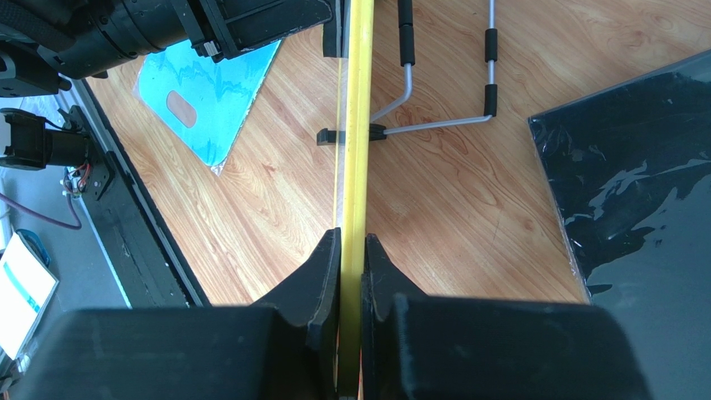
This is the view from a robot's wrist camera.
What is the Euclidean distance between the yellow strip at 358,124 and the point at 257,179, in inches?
They're about 14.8in apart.

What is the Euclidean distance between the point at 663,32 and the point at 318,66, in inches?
They're about 12.1in apart.

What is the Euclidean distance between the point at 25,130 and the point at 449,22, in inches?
They're about 24.9in apart.

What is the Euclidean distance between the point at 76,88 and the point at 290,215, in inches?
They're about 22.9in apart.

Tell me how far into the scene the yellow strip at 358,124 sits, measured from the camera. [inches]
The yellow strip at 358,124 sits about 4.0in away.

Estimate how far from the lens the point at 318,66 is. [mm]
The depth is 413mm.

